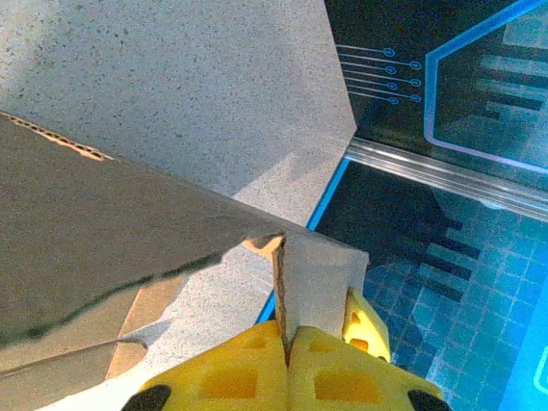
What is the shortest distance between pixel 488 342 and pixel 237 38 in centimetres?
60.6

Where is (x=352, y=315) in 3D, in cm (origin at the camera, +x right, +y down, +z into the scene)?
(4.0, 5.7, 19.2)

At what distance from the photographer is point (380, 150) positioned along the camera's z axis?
780 mm

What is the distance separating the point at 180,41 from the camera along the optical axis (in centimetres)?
34.0

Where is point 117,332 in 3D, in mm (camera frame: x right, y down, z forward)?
(-160, 130, 383)

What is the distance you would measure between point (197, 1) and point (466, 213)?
0.600 metres

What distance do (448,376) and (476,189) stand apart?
0.342 metres

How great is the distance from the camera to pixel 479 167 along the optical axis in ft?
2.223

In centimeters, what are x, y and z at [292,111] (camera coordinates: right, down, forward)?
(2.7, -13.5, 54.1)

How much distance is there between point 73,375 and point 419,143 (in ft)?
2.137

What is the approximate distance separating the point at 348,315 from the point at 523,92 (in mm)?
461

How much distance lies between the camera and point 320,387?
0.069 meters

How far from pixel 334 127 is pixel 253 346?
0.638m

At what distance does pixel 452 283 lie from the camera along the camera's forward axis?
663 millimetres

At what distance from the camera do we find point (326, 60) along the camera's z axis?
22.55 inches

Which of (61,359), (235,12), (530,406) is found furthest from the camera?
(530,406)

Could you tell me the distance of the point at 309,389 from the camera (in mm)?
62

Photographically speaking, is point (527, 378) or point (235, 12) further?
point (527, 378)

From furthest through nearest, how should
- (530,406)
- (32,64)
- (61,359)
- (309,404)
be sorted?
(530,406) > (61,359) > (32,64) > (309,404)

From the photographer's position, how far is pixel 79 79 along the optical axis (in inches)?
10.93

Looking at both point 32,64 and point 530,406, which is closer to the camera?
point 32,64

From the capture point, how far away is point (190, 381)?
65 mm

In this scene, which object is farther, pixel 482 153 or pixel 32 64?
pixel 482 153
